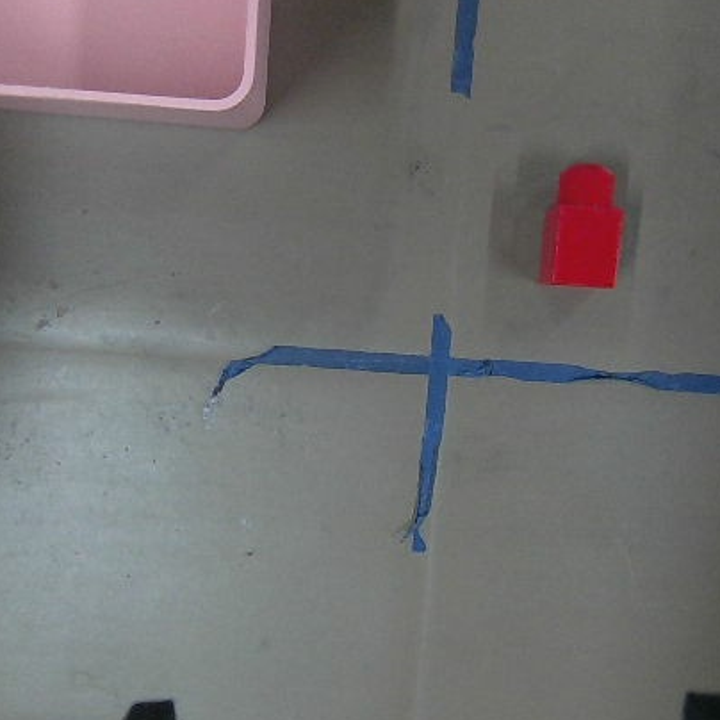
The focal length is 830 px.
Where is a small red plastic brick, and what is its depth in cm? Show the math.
Location: (583, 221)
Endpoints: (578, 286), (589, 164)
Size in the image = √((589 - 578)² + (286 - 164)²) = 122 px
True size ≈ 5.9 cm
Depth = focal length · true size / size in the image = 830 · 5.9 / 122 = 40.1 cm
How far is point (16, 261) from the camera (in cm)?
42.5
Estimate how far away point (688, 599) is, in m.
0.455
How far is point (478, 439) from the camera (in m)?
0.440
